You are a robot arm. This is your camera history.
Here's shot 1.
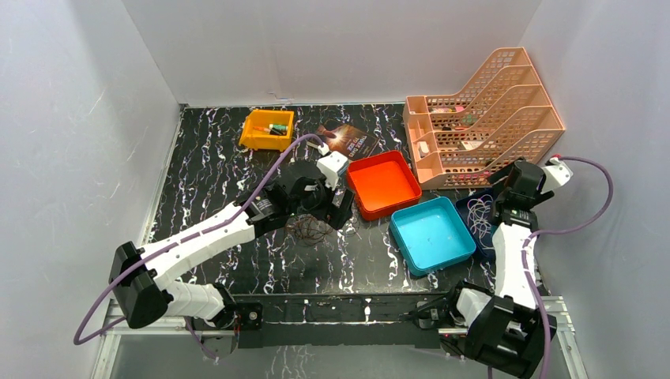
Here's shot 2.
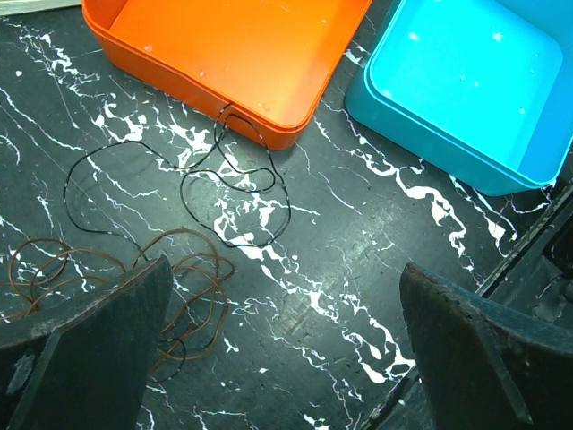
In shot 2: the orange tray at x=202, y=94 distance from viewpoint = 29.5 cm
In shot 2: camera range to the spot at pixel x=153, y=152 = 32.3 cm
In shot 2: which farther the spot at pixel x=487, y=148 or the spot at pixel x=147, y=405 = the spot at pixel x=487, y=148
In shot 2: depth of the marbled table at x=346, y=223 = 34.5 cm
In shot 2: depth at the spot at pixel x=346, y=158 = 35.1 cm
